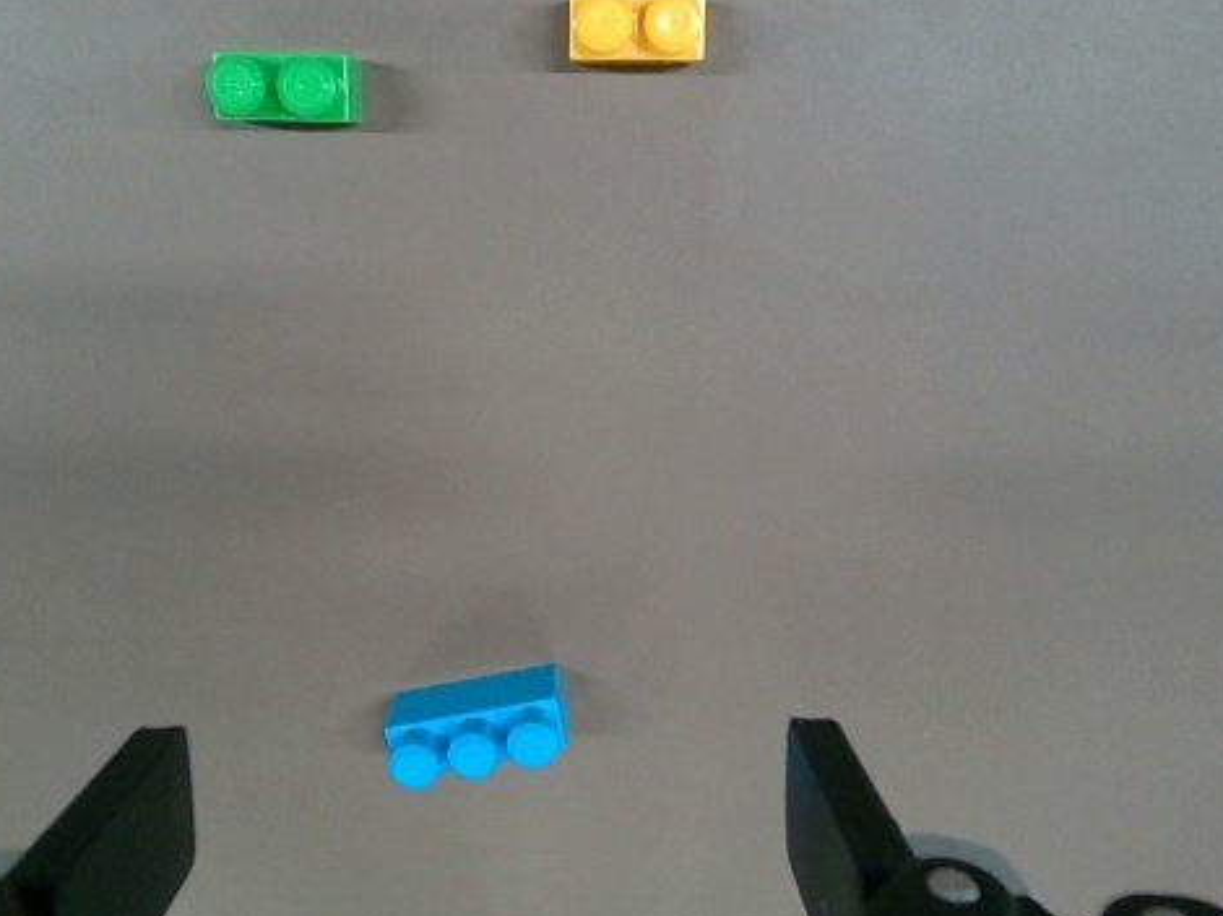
What's the minimum gripper opening that fits around the blue three-stud brick at x=474, y=724? I need it in centimeters. Just the number.
5.4
How long do you think the blue three-stud brick at x=474, y=724 is? I need it in centimeters. Just the number.
9.9
How far off is the blue three-stud brick at x=474, y=724 from whoever took this picture? I need it in centimeters. Just the number.
54.2
Depth to the green two-stud brick at x=284, y=84, please. I need it in centimeters. Just the number.
45.7
